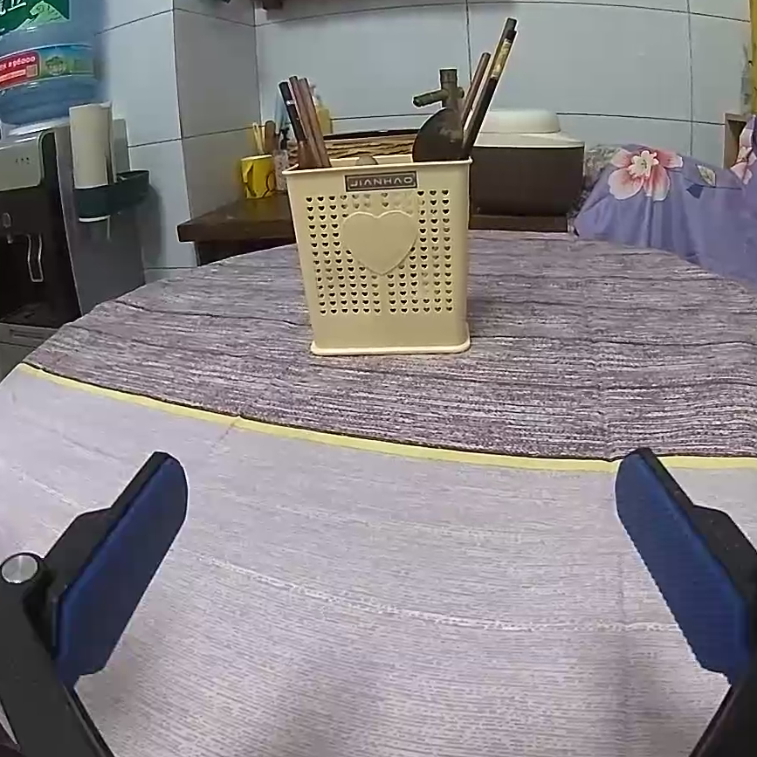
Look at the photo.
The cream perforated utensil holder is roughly 132 mm across.
